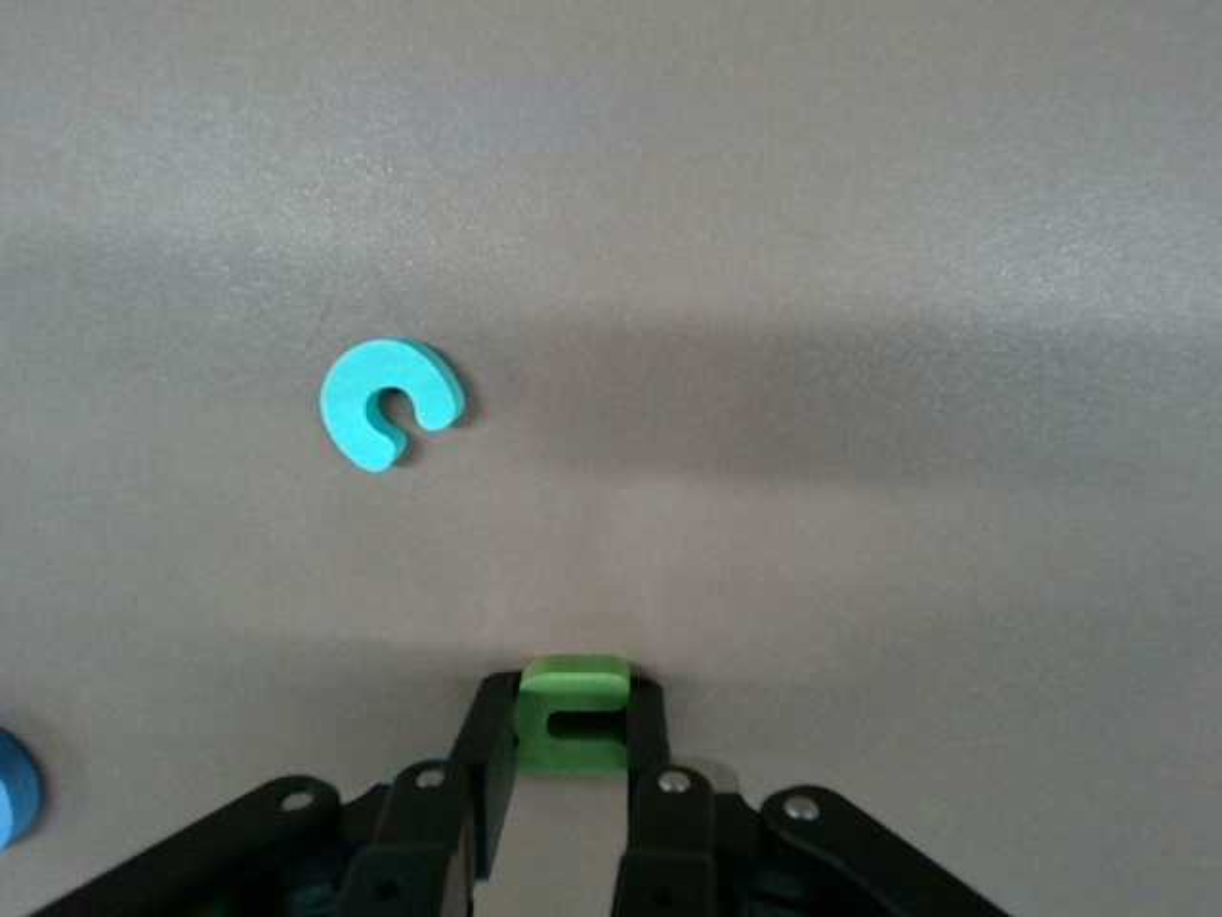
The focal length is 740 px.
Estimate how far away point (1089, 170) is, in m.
0.133
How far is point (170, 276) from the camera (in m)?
0.140
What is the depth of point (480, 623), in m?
0.154
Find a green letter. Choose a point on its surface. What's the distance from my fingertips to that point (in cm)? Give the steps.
Where the fingertips would meet: at (570, 746), depth ≈ 16.4 cm
Green letter: at (573, 711), depth ≈ 15.5 cm
Forward = object depth - fingertip depth = 15.5 - 16.4 = -0.9 cm
Right of the fingertips ≈ 0.1 cm
Down from the fingertips ≈ -1.1 cm
Distance = √(forward² + right² + down²) = √((-0.9)² + 0.1² + (-1.1)²) = 1.4 cm
